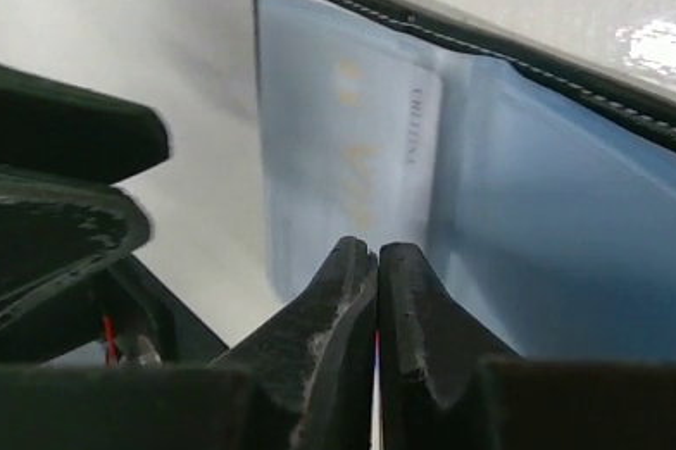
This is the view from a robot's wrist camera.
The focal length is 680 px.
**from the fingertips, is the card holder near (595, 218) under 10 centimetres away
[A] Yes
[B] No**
A

